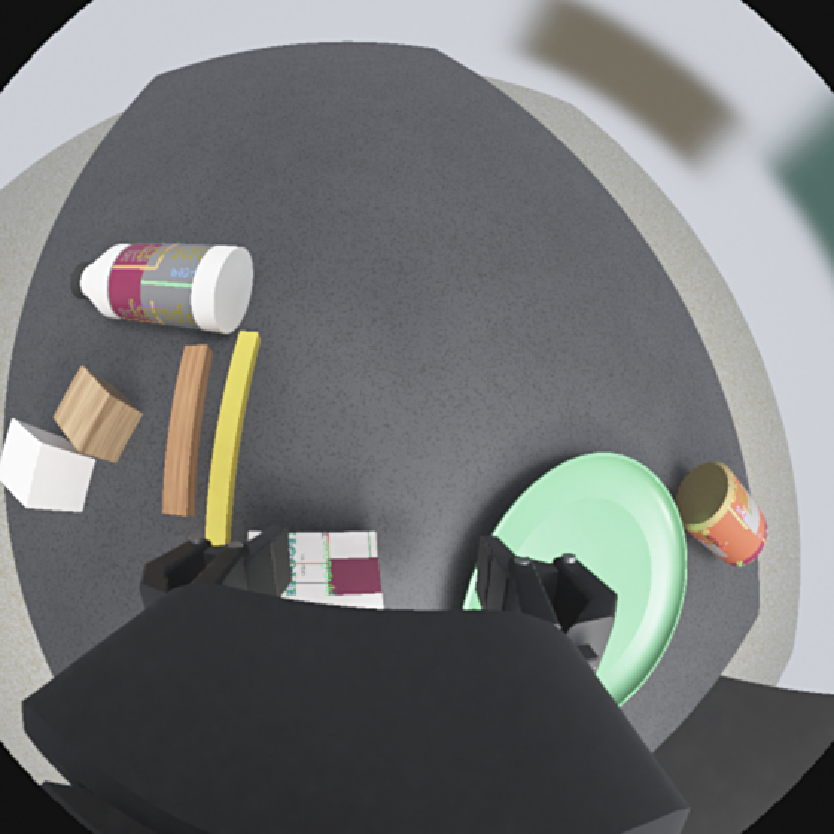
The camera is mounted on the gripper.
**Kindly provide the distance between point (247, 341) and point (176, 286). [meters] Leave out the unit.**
0.057

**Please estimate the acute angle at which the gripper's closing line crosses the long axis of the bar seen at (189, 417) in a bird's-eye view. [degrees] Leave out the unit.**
87

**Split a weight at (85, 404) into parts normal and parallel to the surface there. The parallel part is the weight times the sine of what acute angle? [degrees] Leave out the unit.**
0

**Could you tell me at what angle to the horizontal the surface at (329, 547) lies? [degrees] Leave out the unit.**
24

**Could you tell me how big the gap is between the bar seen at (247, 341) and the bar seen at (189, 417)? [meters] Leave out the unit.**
0.012

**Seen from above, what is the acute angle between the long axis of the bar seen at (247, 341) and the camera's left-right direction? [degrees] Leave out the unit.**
88

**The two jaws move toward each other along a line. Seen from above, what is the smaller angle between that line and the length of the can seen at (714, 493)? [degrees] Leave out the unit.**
28

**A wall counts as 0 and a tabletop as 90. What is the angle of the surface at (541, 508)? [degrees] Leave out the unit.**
70

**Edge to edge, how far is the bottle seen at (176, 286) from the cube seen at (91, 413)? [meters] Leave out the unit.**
0.042

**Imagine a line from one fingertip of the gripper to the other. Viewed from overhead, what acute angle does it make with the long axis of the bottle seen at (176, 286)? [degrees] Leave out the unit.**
6

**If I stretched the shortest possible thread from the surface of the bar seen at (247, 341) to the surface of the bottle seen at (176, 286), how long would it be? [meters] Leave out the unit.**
0.006

